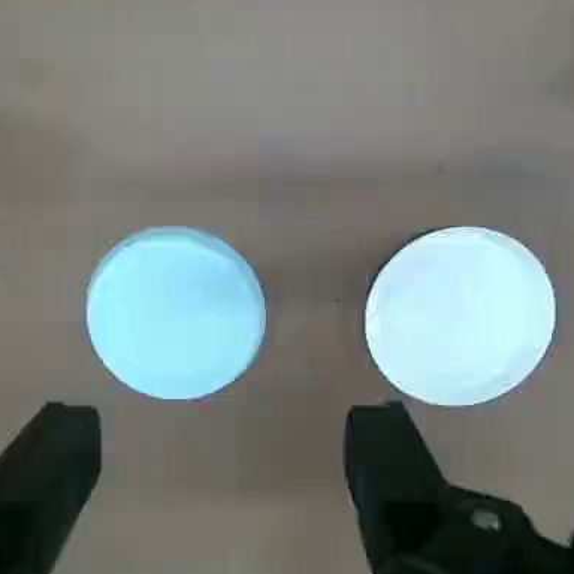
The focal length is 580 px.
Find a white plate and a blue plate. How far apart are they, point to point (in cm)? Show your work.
White plate: at (462, 313), depth ≈ 57.2 cm
Blue plate: at (177, 313), depth ≈ 54.5 cm
Offset across the image ≈ 27.9 cm
Depth offset = 57.2 - 54.5 = 2.7 cm
Distance = sqrt(offset across the image^2 + depth offset^2) = sqrt(27.9^2 + 2.7^2) = 28.0 cm
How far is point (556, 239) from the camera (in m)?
0.566
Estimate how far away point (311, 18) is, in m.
0.531
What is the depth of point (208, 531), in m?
0.642
